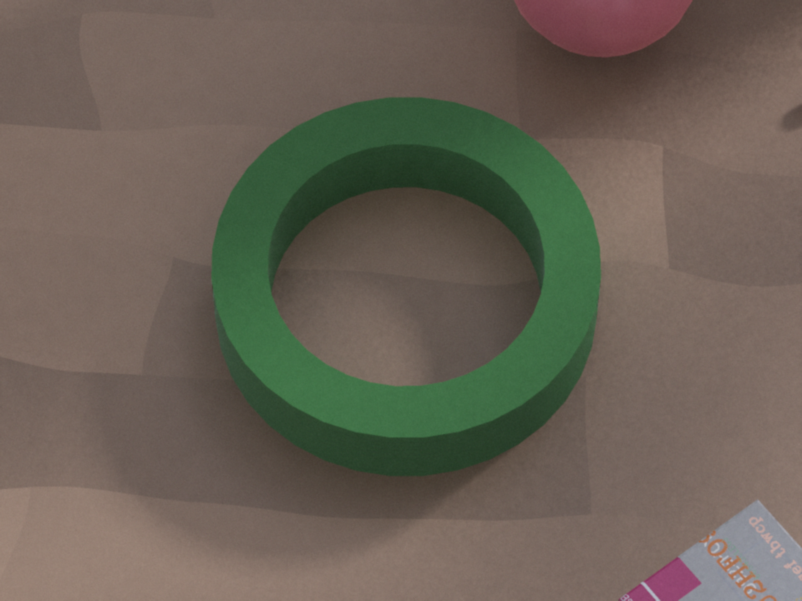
By my estimate, the spot at 648,153 is 1003mm from the camera.
The distance from the spot at 222,450 to the spot at 612,44 is 160mm.
distance from the spot at 717,165 to the spot at 598,322 is roughly 62mm
The camera sees the spot at 598,322 at a depth of 977mm.
In camera coordinates, the spot at 480,460 has a depth of 955mm.
The distance from the camera to the spot at 717,165 is 1001mm.
The actual distance between the spot at 648,153 and the spot at 480,460 is close to 110mm.
